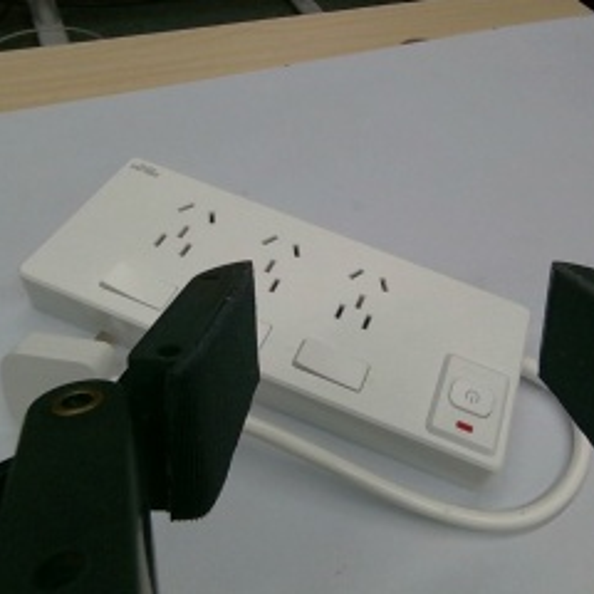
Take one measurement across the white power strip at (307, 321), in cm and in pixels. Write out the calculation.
Actual size ≈ 21.0 cm
Endpoints: (66, 225), (514, 404)
Size in pixels = √((514 − 66)² + (404 − 225)²) = 482 px
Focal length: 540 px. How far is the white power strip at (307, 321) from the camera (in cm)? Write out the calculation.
Distance = focal length × actual size / size in pixels = 540 × 21.0 / 482 = 23.5 cm
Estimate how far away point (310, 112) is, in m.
0.356
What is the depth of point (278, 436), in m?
0.203
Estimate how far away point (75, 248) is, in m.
0.232
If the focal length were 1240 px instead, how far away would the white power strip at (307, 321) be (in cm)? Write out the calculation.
Distance = focal length × actual size / size in pixels = 1240 × 21.0 / 482 = 54.0 cm
